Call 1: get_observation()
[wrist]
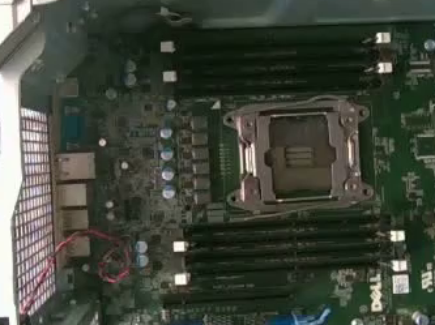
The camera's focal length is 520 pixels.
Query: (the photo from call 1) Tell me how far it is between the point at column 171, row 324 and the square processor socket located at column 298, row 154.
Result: 0.147 metres
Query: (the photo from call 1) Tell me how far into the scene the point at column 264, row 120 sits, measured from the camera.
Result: 0.355 metres
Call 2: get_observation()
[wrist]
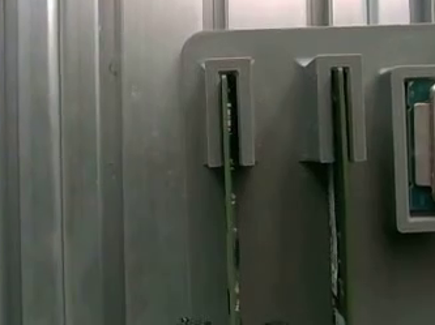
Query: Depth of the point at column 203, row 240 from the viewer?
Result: 0.193 metres
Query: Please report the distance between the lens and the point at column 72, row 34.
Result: 0.194 metres
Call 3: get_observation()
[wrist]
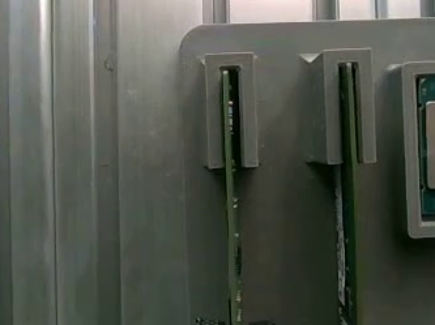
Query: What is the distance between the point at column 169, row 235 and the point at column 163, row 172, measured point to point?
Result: 0.022 metres
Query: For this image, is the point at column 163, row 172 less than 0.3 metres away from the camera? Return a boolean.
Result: true
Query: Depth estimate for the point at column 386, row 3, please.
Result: 0.186 metres
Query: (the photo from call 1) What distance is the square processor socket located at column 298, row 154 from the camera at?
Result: 0.359 metres
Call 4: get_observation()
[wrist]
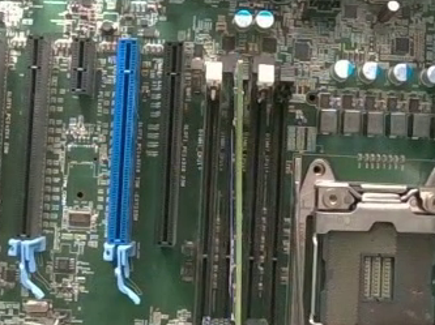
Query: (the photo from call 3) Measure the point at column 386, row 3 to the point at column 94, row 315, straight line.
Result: 0.155 metres
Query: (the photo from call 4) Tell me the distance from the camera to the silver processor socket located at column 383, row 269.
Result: 0.233 metres
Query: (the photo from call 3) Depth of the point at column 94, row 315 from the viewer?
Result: 0.186 metres
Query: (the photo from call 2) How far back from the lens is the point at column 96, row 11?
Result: 0.194 metres
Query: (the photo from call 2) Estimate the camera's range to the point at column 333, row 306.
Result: 0.185 metres
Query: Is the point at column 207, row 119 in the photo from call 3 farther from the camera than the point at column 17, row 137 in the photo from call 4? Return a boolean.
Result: false
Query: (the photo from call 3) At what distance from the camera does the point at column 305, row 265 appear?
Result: 0.181 metres
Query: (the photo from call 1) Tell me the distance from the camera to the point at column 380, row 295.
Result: 0.366 metres
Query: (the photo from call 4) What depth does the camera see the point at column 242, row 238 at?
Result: 0.230 metres
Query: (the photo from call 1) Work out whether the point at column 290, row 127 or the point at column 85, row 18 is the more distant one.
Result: the point at column 290, row 127
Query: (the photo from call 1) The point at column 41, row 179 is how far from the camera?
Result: 0.301 metres
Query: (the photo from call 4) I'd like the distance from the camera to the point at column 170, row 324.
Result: 0.233 metres
